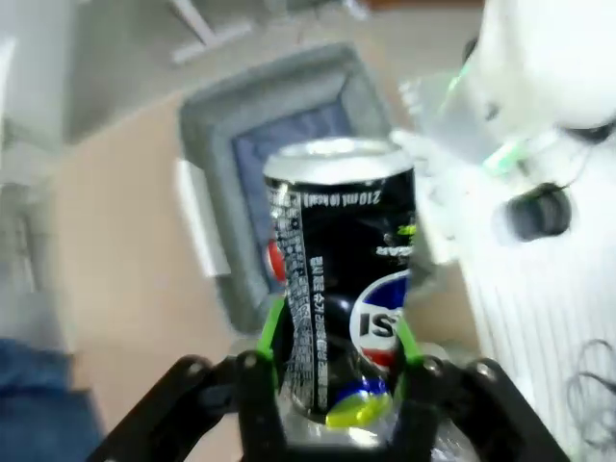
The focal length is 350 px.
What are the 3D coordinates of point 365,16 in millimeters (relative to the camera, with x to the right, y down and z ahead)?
(260, -996, 1358)

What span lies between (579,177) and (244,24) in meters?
1.51

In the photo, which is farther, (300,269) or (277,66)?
(277,66)

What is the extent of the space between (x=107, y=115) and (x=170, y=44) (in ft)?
1.63

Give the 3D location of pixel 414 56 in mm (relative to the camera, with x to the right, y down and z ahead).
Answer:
(448, -758, 1292)

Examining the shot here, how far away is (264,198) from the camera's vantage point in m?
0.44

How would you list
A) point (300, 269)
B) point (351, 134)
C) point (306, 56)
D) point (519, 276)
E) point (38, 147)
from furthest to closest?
1. point (38, 147)
2. point (519, 276)
3. point (351, 134)
4. point (306, 56)
5. point (300, 269)

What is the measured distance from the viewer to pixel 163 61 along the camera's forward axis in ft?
4.97

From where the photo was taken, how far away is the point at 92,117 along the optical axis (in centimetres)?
156.2

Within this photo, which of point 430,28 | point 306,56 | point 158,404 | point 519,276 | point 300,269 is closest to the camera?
point 158,404

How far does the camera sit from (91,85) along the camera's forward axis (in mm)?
1595

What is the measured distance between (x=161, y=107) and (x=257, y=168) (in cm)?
20.8

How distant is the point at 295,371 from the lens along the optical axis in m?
0.13

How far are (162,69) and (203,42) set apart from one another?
0.856 feet

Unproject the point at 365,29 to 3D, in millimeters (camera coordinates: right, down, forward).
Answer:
(254, -919, 1352)

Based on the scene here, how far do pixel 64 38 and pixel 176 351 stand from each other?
89.02 inches

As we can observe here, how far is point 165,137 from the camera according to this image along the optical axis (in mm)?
482

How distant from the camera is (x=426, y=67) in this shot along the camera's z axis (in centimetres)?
127.9

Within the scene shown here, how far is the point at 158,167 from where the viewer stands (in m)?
0.48

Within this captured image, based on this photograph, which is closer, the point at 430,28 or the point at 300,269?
the point at 300,269

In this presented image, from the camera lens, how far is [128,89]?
1538mm

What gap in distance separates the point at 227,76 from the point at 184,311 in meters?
0.31
